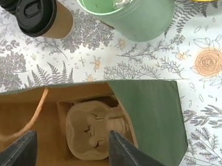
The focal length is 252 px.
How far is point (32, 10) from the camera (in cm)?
45.0
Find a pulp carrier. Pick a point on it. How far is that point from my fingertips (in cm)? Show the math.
Where the fingertips would meet: pixel (72, 137), depth ≈ 14.9 cm
Pulp carrier: pixel (93, 131), depth ≈ 48.1 cm
Forward = object depth - fingertip depth = 48.1 - 14.9 = 33.2 cm
Right of the fingertips ≈ 3.7 cm
Down from the fingertips ≈ 3.2 cm
Straight-line distance = sqrt(forward^2 + right^2 + down^2) = sqrt(33.2^2 + 3.7^2 + 3.2^2) = 33.6 cm
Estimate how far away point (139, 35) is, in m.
0.413
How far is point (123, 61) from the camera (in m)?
0.468
